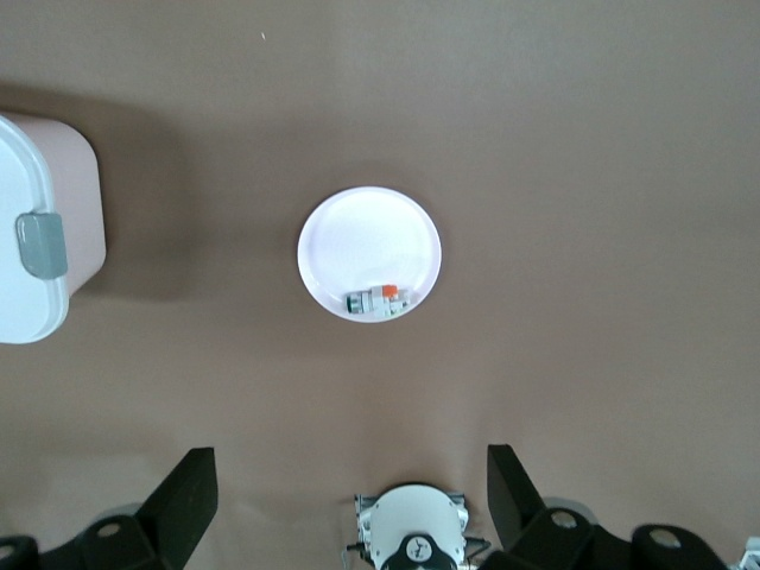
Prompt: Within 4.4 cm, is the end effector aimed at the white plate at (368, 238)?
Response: No

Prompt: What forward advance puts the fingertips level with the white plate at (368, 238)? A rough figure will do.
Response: About 0.44 m

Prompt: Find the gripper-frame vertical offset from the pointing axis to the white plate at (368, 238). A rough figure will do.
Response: Up by 0.07 m

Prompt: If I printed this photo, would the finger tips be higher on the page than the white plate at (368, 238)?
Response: No

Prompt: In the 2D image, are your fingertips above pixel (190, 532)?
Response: Yes

